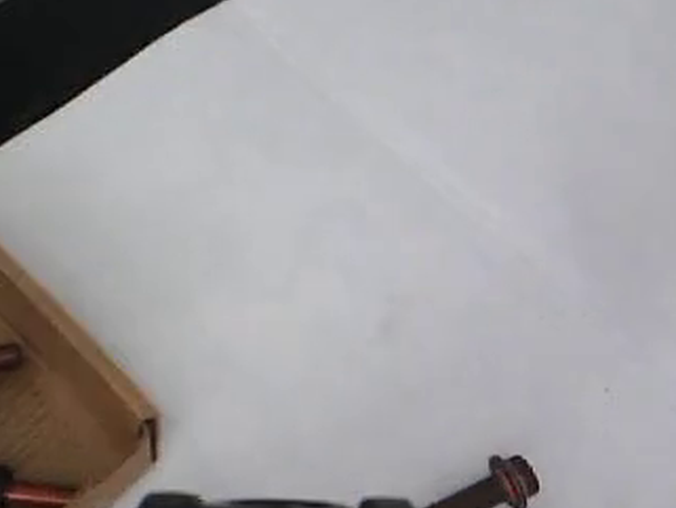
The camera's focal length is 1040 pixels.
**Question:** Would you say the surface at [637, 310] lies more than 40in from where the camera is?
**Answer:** no

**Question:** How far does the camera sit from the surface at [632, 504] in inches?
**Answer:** 14.5in

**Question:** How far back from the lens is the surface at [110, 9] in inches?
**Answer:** 17.8in

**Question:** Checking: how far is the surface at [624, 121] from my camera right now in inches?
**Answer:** 17.7in

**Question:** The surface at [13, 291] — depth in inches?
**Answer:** 13.6in

